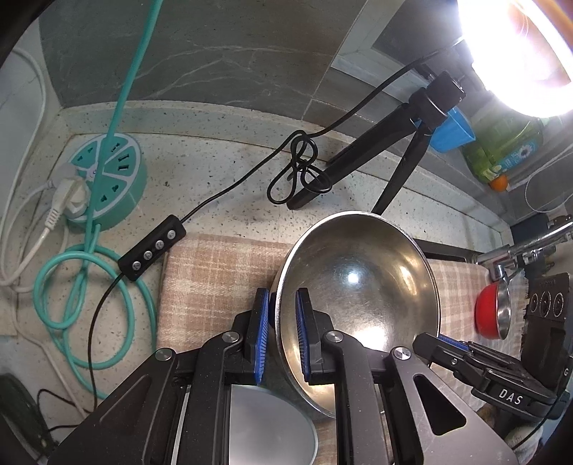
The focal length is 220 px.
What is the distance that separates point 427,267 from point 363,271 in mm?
58

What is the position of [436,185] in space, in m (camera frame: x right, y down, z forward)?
(0.275, -0.095, 0.317)

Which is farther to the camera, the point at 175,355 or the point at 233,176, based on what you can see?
the point at 233,176

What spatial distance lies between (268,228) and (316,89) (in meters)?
0.164

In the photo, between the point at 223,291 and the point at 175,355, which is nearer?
the point at 175,355

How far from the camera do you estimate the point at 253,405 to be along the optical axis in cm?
10.2

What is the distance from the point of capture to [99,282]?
0.524 ft

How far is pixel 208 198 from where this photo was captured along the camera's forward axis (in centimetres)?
22.1

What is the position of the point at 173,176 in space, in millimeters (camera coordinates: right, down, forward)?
(-124, -70, 221)

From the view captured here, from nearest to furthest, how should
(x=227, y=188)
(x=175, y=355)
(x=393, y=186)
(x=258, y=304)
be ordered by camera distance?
(x=175, y=355), (x=258, y=304), (x=393, y=186), (x=227, y=188)

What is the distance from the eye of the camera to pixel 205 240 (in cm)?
18.4

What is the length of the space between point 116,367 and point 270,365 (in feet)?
0.503

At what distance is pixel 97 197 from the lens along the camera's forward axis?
0.516ft

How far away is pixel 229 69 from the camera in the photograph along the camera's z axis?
172 millimetres

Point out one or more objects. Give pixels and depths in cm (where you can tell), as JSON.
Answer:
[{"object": "red steel-lined bowl", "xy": [492, 313]}, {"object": "teal power strip", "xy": [107, 179], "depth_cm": 16.7}, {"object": "pale bowl", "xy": [272, 429]}, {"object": "black tripod", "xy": [410, 160], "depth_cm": 16.5}, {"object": "large steel bowl", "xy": [358, 300], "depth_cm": 16.9}, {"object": "plaid cloth", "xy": [215, 279], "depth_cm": 17.1}]

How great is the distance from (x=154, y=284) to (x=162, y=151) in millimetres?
160

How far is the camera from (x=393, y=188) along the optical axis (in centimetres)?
20.1

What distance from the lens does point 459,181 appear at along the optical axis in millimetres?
309
